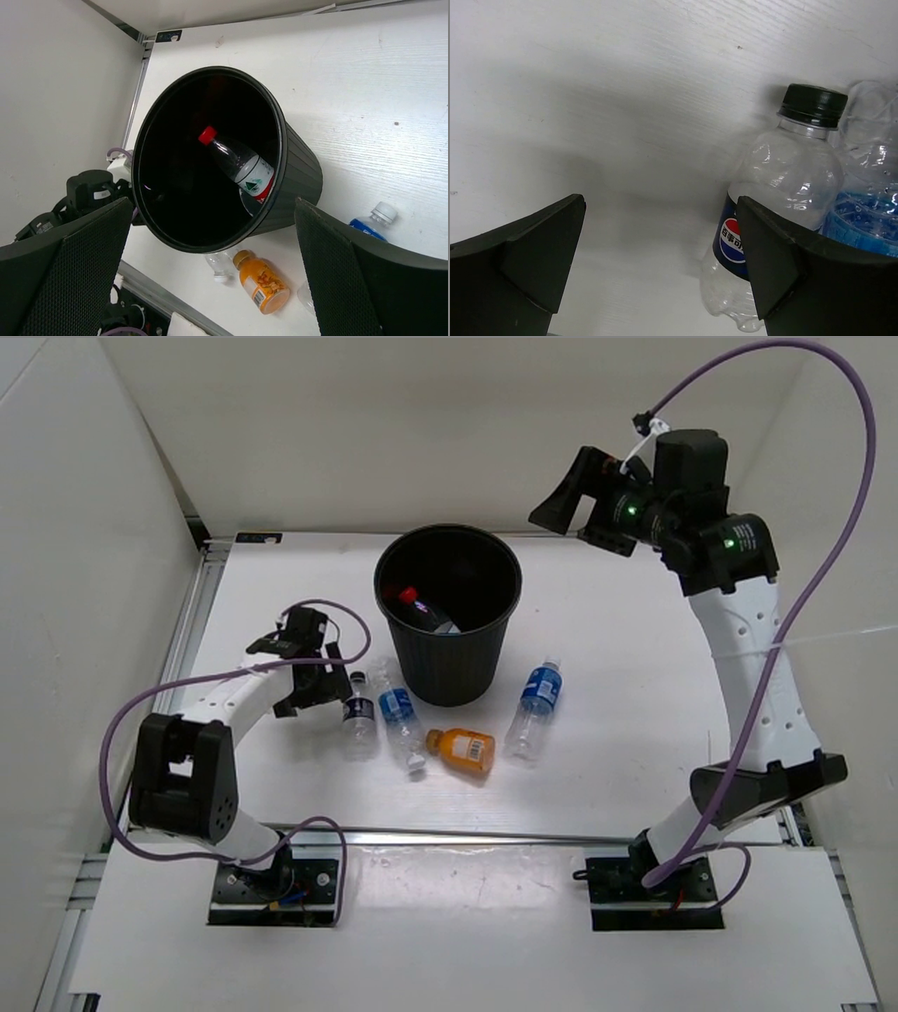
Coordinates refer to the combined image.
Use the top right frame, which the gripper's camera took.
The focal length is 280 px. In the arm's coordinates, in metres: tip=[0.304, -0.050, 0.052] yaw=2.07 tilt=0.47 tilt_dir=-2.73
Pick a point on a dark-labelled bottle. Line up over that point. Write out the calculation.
Dark-labelled bottle: at (779, 189)
Where the gripper would land: (659, 170)
Error right in the image ≈ 0.063 m
Error up in the image ≈ 0.009 m, ignoring height (the point only appears below the landing spot because of the viewpoint)
Image right, in the arm's axes = (cos(yaw), sin(yaw)) = (cos(2.07), sin(2.07)) = (-0.479, 0.878)
Image up, in the arm's axes = (-sin(yaw), cos(yaw)) = (-0.878, -0.479)
Move = error right * image right + error up * image up = 0.063 * (-0.479, 0.878) + 0.009 * (-0.878, -0.479) = (-0.038, 0.051) m
Target = tip + move = (0.304, -0.050) + (-0.038, 0.051) = (0.266, 0.001) m
Distance to move = sqrt((-0.038)^2 + 0.051^2) = 0.064 m
Lined up to begin with (within 0.02 m)? 0.064 >= 0.02, so no
